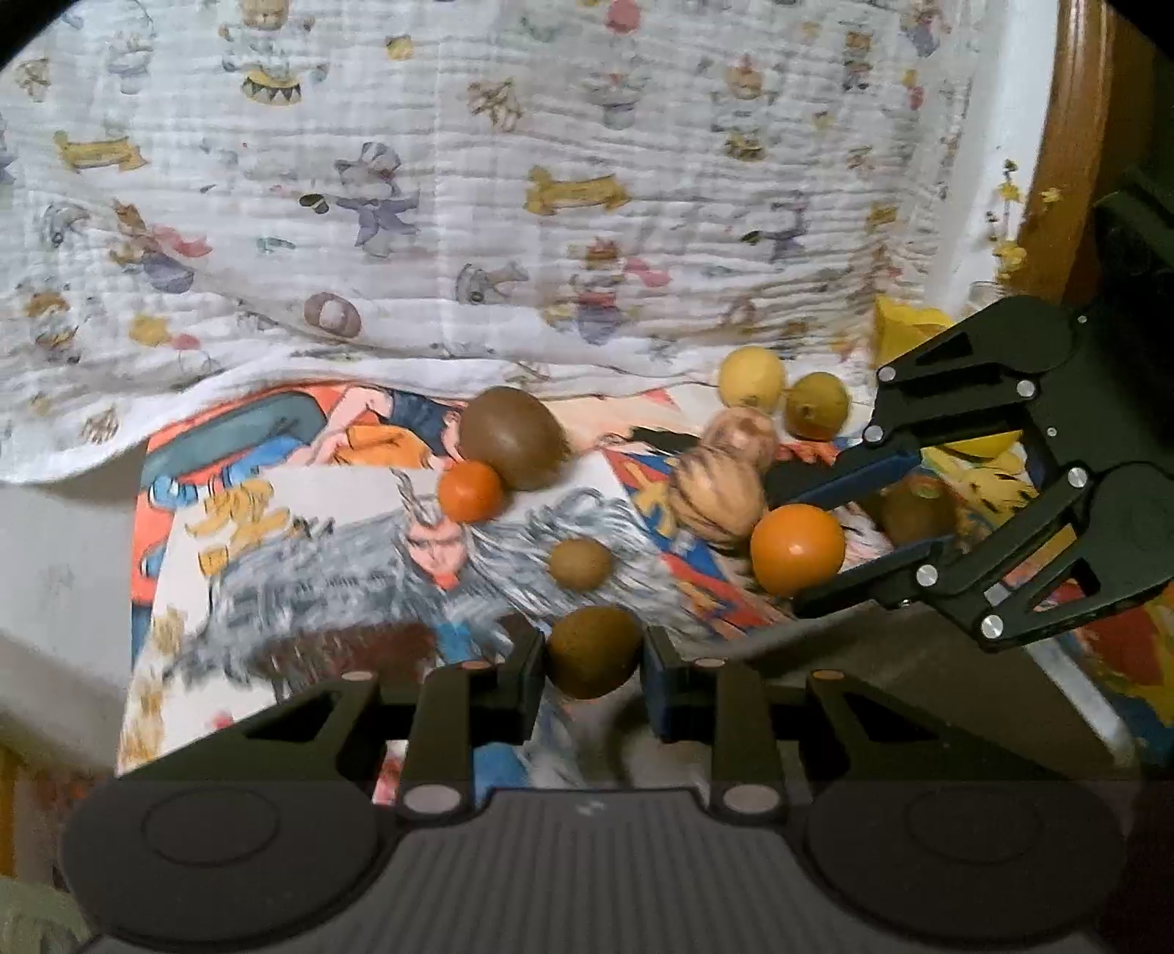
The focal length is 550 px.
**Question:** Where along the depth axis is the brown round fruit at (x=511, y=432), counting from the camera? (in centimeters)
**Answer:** Approx. 28.4 cm

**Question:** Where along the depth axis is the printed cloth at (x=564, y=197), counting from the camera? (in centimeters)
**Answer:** Approx. 30.2 cm

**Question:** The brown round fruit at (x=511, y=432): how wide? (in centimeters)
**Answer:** Approx. 6.3 cm

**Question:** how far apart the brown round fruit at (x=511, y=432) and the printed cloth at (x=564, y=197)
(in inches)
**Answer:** Approx. 6.3 in

